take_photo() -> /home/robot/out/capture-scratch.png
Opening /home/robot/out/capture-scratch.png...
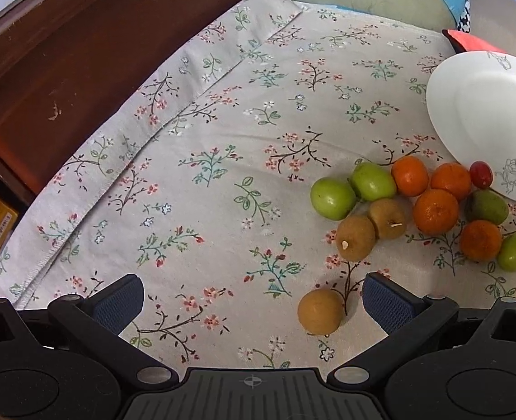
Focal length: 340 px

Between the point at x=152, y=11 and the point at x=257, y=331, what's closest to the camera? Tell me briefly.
The closer one is the point at x=257, y=331.
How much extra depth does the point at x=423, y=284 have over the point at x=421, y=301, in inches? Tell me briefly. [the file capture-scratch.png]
4.4 in.
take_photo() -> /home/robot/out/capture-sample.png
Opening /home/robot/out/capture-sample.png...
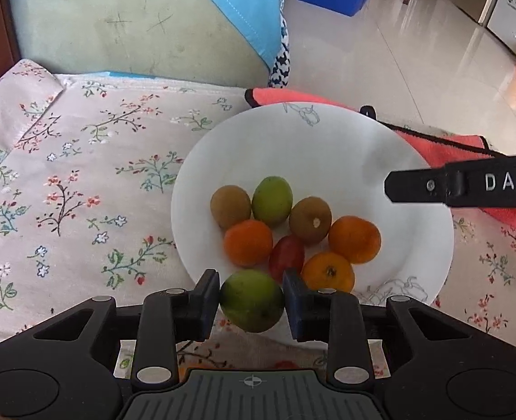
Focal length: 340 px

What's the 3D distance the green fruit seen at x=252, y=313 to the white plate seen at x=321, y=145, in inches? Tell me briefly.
approx 7.2 in
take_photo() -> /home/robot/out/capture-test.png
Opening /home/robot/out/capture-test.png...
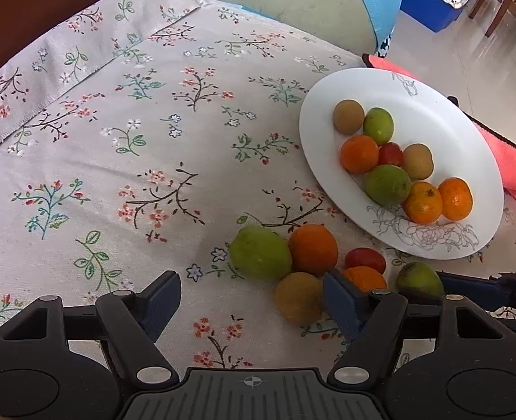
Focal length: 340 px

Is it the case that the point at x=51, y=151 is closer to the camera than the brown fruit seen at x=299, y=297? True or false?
false
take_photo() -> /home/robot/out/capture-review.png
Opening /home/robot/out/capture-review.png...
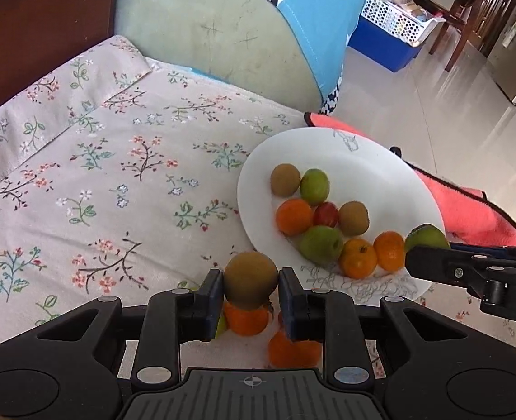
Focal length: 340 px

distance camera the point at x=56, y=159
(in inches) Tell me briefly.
The point at x=56, y=159 sits about 10.7 in away.
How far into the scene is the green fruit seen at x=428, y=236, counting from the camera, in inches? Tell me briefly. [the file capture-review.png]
Close to 7.2 in.
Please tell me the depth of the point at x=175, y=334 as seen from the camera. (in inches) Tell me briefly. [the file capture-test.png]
Roughly 6.8 in.
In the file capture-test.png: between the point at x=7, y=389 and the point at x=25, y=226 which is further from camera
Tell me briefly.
The point at x=25, y=226 is more distant.
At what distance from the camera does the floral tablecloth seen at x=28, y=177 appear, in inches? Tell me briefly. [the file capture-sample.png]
Its depth is about 9.4 in.
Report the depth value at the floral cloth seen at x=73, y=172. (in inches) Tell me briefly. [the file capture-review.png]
It's roughly 10.5 in from the lens.
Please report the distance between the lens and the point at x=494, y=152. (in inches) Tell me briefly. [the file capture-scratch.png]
Depth: 10.0 in.
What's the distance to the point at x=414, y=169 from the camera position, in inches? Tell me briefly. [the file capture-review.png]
Estimated at 13.9 in.
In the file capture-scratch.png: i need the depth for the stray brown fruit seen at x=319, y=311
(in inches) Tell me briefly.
I'd say 7.6 in.
